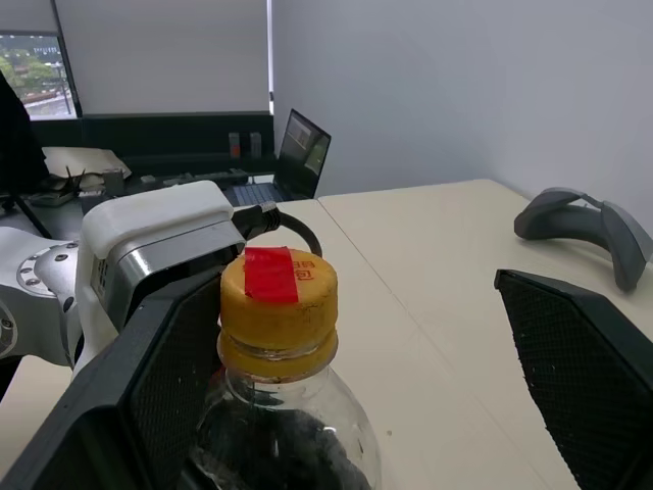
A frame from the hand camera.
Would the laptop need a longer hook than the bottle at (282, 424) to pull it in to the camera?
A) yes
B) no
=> A
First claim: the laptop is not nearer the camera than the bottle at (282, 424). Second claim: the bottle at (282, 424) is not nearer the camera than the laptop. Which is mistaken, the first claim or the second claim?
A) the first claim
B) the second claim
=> B
